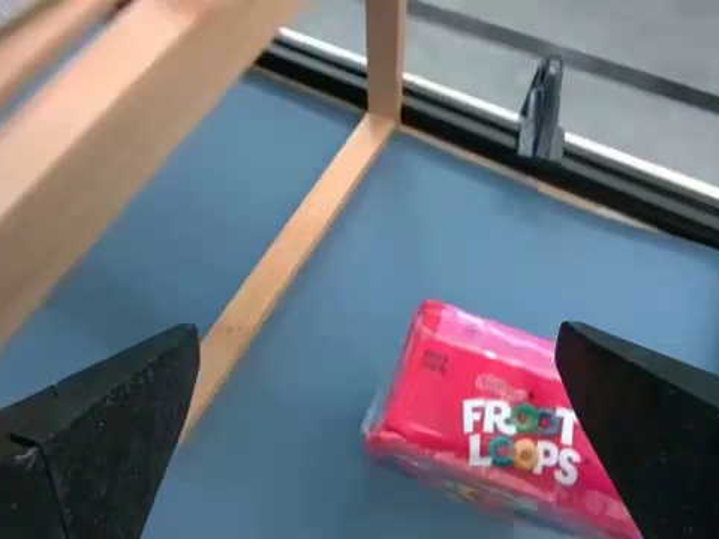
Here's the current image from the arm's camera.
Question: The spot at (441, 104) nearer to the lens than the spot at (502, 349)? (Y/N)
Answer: N

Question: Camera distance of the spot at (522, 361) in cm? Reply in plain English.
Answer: About 13.2 centimeters.

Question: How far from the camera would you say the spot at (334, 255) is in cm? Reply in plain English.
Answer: Roughly 28.7 centimeters from the viewpoint.

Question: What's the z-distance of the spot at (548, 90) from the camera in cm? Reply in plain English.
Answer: 30.4 centimeters or so.

